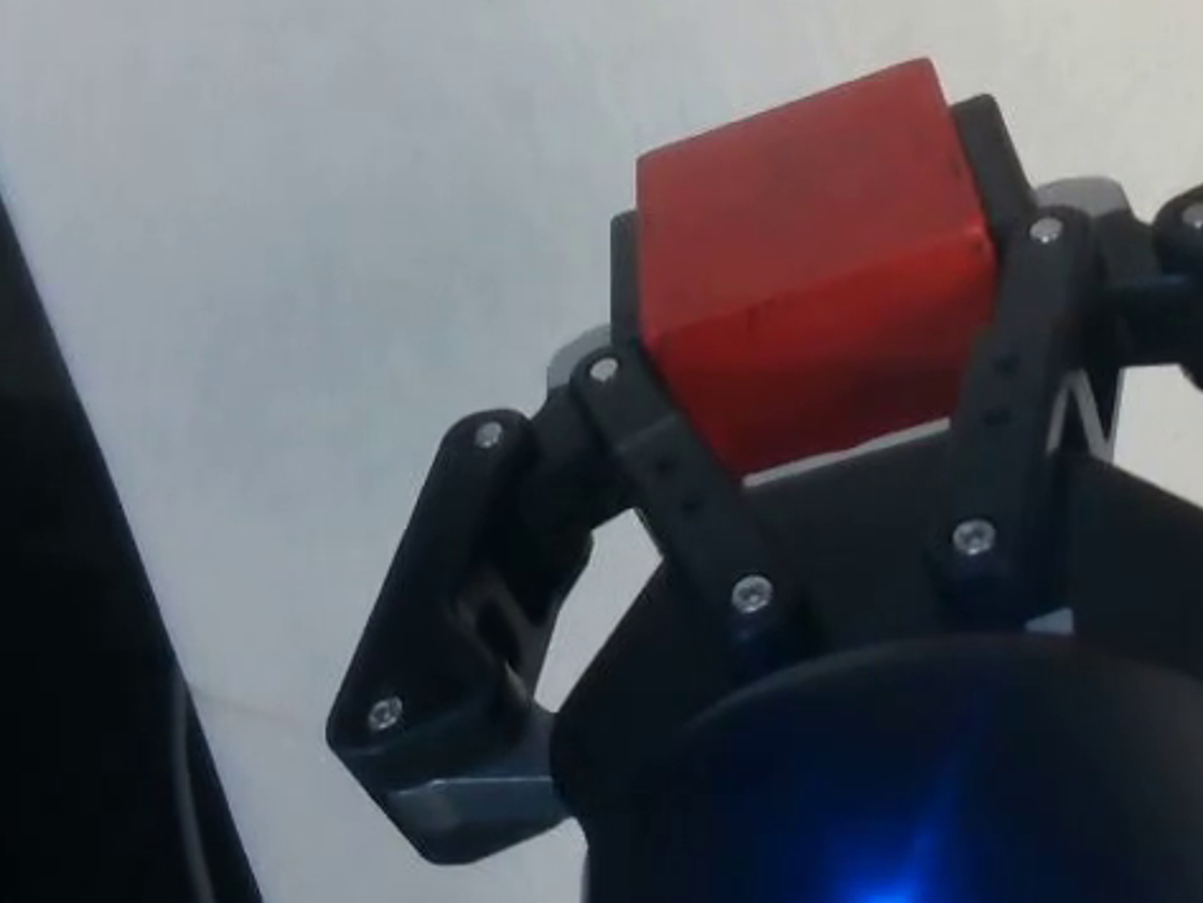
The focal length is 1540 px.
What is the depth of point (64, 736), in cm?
137.2
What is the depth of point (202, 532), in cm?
64.3
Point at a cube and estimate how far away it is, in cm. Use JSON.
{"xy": [815, 265], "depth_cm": 18.1}
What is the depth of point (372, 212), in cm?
53.5
